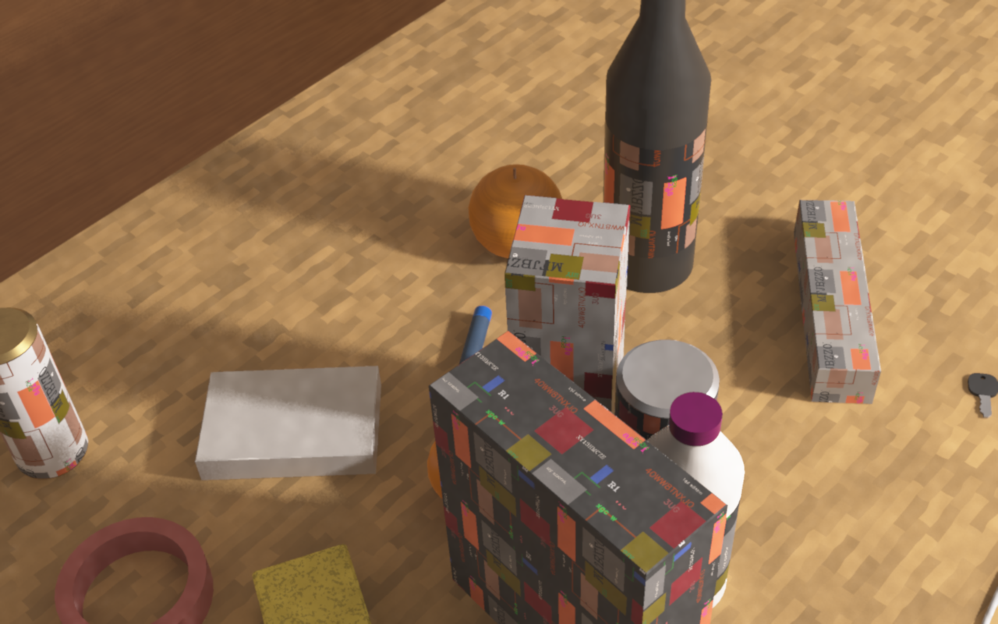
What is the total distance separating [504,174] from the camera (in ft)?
3.438

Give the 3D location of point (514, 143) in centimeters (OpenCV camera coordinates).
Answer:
(1.4, -15.4, 118.6)

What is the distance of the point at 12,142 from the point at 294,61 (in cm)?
53.6

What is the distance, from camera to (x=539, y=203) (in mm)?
840

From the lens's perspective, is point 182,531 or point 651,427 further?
point 182,531

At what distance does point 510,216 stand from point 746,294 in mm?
201

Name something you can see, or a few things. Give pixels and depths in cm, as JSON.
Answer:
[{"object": "box", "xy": [290, 423], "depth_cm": 94.2}]

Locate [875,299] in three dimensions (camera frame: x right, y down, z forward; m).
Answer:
(0.301, -0.010, 1.035)

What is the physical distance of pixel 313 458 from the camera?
922mm

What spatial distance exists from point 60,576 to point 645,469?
42.1cm

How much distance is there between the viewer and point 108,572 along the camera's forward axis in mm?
889

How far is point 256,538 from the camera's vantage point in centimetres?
90.4

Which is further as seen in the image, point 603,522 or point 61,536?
point 61,536

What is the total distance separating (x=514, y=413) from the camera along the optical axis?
2.324ft

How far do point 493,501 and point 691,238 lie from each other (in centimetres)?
36.7

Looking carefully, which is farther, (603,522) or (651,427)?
(651,427)

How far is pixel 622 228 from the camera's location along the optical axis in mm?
820

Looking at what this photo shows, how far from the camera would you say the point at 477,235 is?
105.8 cm
